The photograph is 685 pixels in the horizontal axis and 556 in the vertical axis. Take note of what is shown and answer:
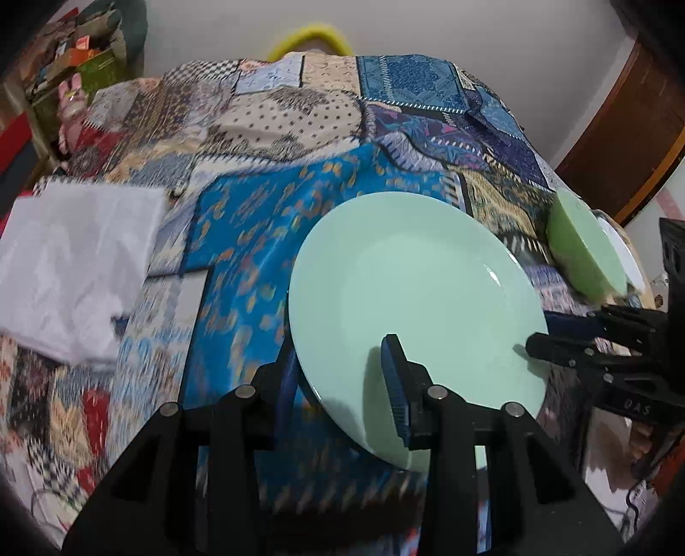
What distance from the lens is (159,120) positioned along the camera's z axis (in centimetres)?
45.2

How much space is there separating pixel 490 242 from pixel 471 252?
21 mm

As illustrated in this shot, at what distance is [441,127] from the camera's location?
311 millimetres

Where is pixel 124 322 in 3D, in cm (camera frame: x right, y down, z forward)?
(-21.6, 4.5, 19.0)

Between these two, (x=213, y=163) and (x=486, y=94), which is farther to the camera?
(x=486, y=94)

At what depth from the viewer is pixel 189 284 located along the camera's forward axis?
6.70 inches

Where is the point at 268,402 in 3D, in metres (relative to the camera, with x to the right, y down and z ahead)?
(-0.025, 0.042, 0.078)

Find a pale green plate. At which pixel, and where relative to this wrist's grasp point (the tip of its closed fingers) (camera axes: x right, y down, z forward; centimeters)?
(411, 300), offset (3.9, -2.1, 1.7)

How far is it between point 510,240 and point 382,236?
140mm

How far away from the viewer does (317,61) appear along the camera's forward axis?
1.596 ft

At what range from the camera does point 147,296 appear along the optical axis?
0.17 m

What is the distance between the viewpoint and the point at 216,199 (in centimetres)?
20.0

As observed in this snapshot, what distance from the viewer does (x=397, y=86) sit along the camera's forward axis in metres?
0.48

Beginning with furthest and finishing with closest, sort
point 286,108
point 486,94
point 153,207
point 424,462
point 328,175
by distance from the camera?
point 486,94 → point 286,108 → point 153,207 → point 328,175 → point 424,462

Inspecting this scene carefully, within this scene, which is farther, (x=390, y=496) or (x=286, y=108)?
(x=286, y=108)

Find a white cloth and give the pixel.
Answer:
(73, 265)

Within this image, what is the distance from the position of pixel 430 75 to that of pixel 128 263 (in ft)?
2.35

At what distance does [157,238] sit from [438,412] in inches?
11.09

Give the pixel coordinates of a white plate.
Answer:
(625, 252)

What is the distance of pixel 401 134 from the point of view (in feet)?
0.78
